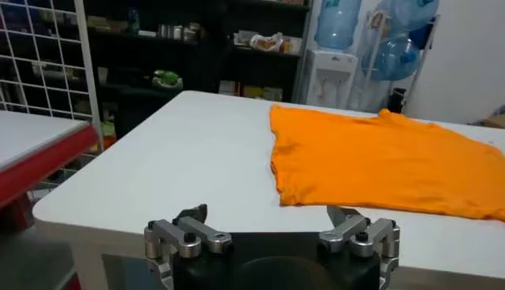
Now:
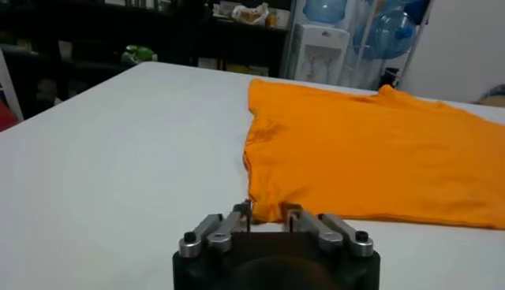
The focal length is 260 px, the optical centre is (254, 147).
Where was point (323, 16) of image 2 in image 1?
[332, 43]
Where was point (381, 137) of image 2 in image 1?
[374, 152]
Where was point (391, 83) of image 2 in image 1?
[399, 102]
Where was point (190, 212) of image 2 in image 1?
[240, 198]
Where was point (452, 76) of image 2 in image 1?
[460, 96]
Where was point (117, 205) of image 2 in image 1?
[194, 193]
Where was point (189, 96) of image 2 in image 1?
[225, 120]
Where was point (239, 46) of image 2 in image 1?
[255, 69]
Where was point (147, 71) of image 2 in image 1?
[187, 100]
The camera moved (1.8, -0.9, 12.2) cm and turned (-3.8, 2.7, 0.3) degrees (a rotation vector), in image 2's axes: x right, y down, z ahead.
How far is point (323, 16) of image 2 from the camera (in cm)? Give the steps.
Match in image 1: (332, 43)
Lens distortion: small
Without the rotation = (332, 43) rotated by (3.8, -2.7, -0.3) degrees = (320, 24)
Disparity in y = 24 − 16 = 8 px, too small to triangulate
Depth ≈ 158.0 cm
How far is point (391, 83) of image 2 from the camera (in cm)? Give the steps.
Match in image 1: (399, 102)
Lens distortion: small
Without the rotation = (399, 102) rotated by (3.8, -2.7, -0.3) degrees = (385, 85)
Disparity in x = 385 − 391 = -6 px, too small to triangulate
Depth ≈ 188.2 cm
